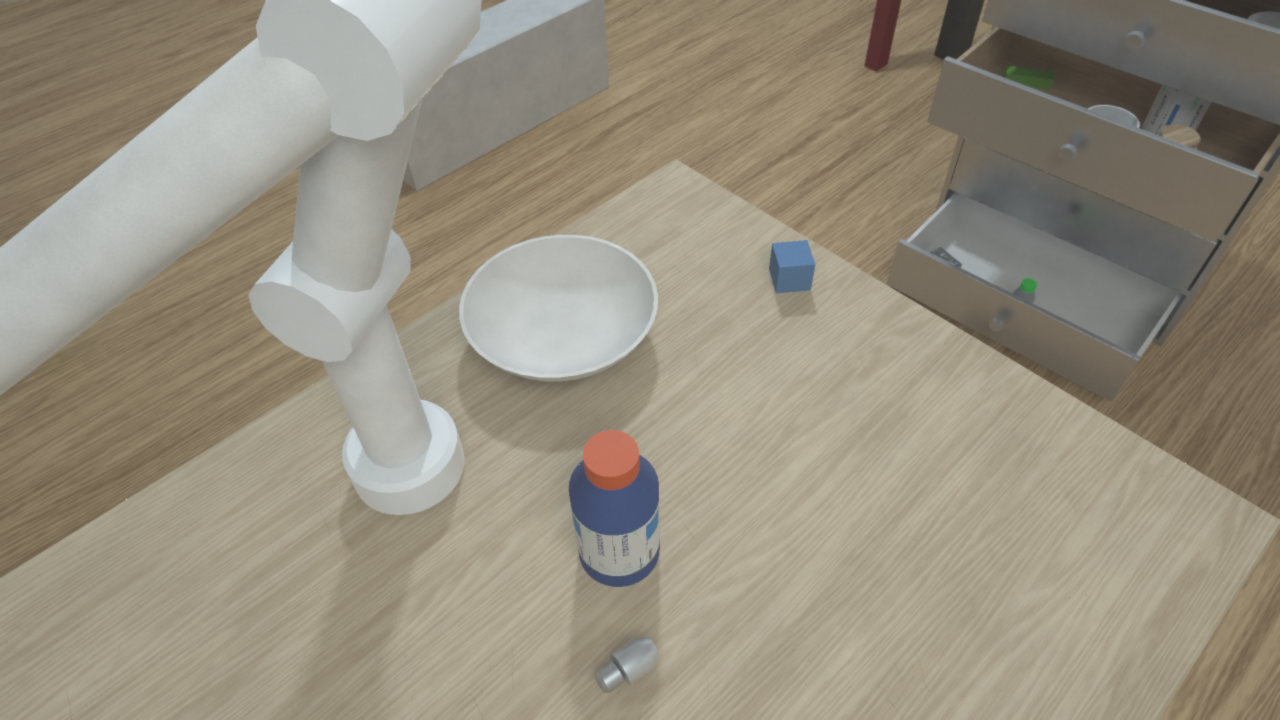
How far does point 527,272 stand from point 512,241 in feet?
4.57

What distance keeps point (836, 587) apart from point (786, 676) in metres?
0.06

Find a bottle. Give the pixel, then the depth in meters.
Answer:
(615,510), 0.461 meters

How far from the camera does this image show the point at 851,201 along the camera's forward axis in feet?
6.90

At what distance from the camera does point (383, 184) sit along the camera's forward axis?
0.36 m

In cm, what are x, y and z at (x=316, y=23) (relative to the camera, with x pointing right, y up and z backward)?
(-10.7, 11.1, -28.2)

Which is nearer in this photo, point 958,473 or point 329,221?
point 329,221

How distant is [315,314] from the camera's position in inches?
16.35

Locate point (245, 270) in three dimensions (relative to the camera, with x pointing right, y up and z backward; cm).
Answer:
(-91.8, 20.8, -199.3)

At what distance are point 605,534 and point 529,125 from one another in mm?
2001

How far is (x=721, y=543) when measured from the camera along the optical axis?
0.54m

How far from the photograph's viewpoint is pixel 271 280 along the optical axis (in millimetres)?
407

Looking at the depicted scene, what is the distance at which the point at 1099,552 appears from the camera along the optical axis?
1.733 ft

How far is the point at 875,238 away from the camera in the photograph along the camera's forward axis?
201.4 cm

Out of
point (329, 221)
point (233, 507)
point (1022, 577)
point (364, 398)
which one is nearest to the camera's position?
point (329, 221)

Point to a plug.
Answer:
(628,664)

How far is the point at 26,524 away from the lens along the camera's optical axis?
5.136 ft

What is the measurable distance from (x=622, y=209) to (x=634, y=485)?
0.35 meters

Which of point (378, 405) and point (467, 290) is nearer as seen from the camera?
point (378, 405)
